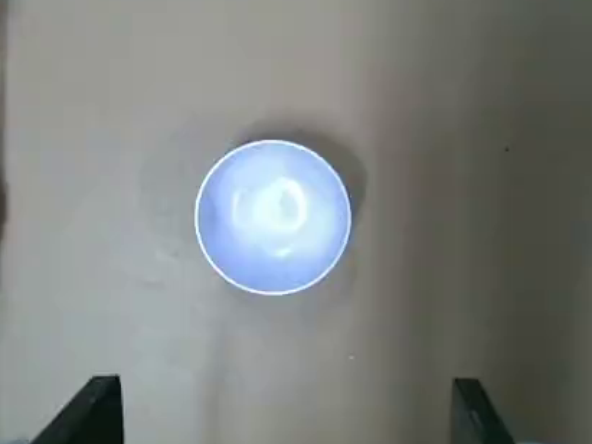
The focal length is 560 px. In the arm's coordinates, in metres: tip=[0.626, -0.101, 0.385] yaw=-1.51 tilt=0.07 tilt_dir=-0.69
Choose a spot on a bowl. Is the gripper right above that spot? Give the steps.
Bowl: at (274, 211)
Spot straight below the gripper: (299, 227)
Offset right in the image ≈ -0.023 m
Offset up in the image ≈ 0.015 m
Image right, in the arm's axes = (cos(yaw), sin(yaw)) = (cos(-1.51), sin(-1.51)) = (0.061, -0.998)
Image up, in the arm's axes = (-sin(yaw), cos(yaw)) = (0.998, 0.061)
Move = offset right × image right + offset up × image up = -0.023 × (0.061, -0.998) + 0.015 × (0.998, 0.061) = (0.014, 0.024) m
Target = tip + move = (0.626, -0.101) + (0.014, 0.024) = (0.640, -0.077) m
Distance to move = √(0.014² + 0.024²) = 0.028 m
Lined up (within 0.02 m)? 0.028 ≥ 0.02, so no
